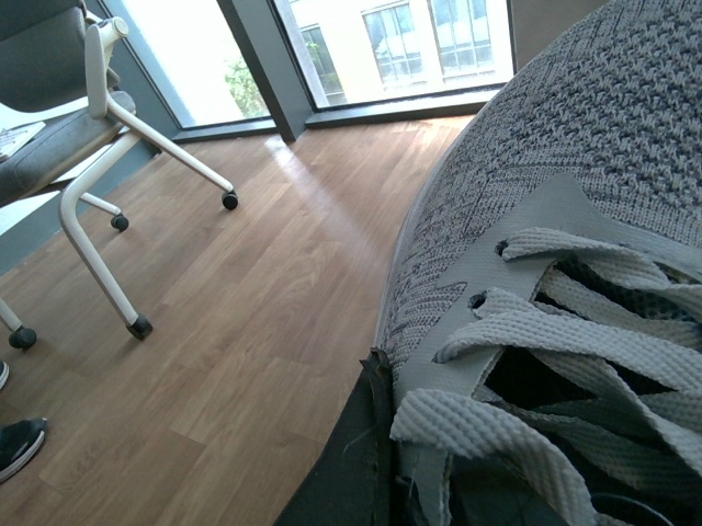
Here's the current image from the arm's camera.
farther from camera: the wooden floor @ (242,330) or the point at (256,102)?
the point at (256,102)
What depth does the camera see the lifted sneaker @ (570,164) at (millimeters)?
99mm
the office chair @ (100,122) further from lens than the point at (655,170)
yes
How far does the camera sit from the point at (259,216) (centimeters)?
130.5cm
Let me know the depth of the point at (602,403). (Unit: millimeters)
78mm
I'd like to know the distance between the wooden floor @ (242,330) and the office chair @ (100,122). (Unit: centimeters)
54.4cm
